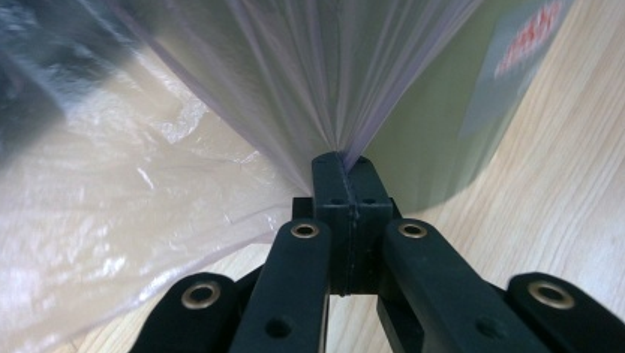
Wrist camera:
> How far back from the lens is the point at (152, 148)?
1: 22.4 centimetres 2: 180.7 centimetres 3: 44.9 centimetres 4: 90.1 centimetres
1
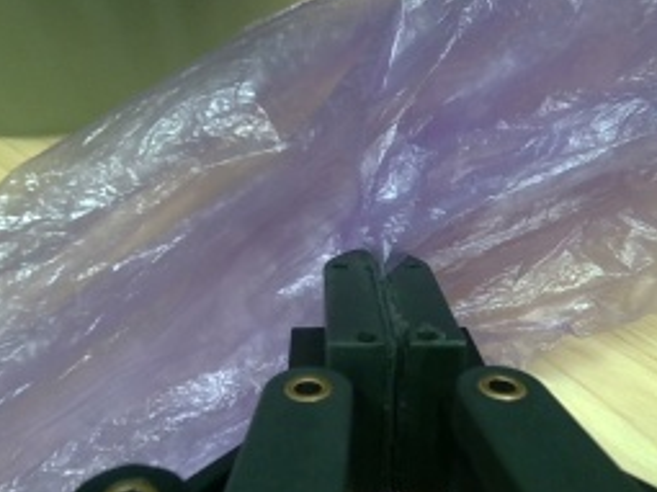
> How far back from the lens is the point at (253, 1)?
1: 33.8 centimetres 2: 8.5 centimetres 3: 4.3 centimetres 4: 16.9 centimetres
4
